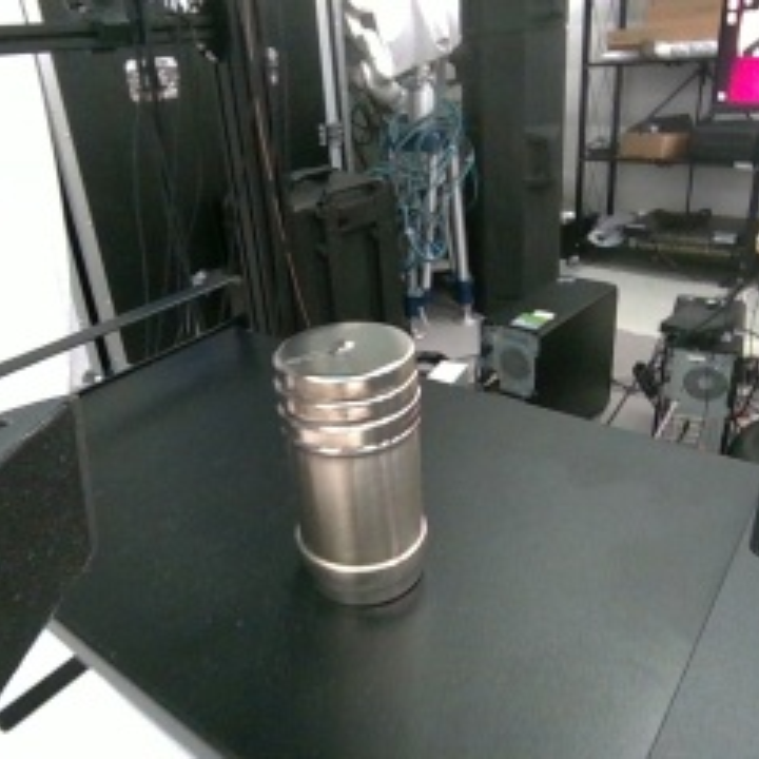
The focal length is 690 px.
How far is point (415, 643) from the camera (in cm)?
19.8
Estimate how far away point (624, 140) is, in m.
2.743
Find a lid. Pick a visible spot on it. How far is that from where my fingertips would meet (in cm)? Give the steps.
Where the fingertips would meet: at (411, 417), depth ≈ 11.2 cm
Lid: at (346, 362), depth ≈ 18.8 cm
Ahead = object depth − fingertip depth = 18.8 − 11.2 = 7.6 cm
Right of the fingertips ≈ -1.2 cm
Down from the fingertips ≈ -1.1 cm
Distance = √(ahead² + right² + down²) = √(7.6² + (-1.2)² + (-1.1)²) = 7.8 cm
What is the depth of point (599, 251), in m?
3.005
